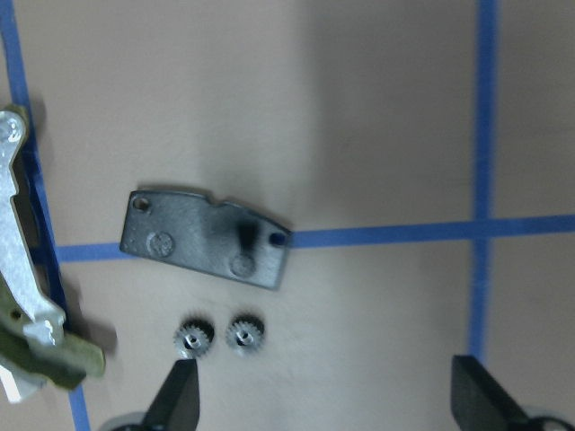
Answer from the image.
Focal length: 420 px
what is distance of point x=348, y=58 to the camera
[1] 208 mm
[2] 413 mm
[1]
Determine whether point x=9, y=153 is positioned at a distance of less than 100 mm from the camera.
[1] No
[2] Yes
[1]
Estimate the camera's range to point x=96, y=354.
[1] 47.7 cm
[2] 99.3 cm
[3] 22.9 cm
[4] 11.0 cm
[3]
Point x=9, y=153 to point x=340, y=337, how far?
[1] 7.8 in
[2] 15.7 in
[1]
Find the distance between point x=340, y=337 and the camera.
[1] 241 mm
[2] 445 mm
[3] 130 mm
[1]
